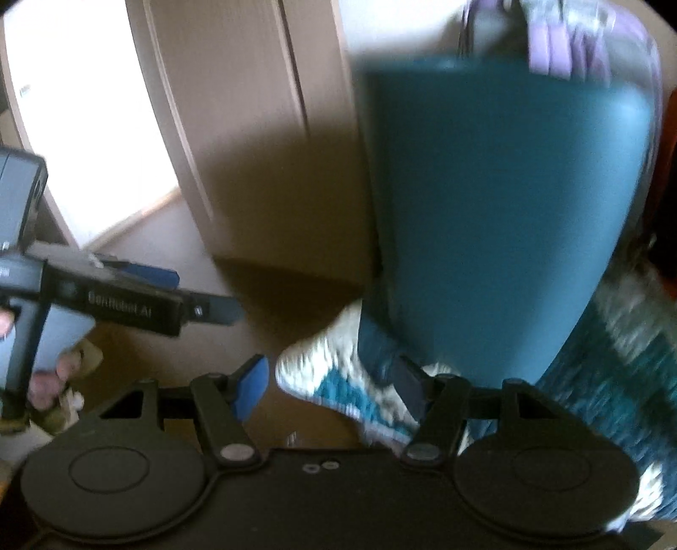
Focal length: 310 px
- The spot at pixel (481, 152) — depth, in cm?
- About 15 cm.
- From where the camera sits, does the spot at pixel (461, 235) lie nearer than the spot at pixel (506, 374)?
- Yes.
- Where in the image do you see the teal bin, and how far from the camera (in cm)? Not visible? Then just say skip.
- (499, 220), 17 cm
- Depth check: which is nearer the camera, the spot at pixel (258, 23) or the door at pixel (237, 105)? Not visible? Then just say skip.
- The spot at pixel (258, 23).
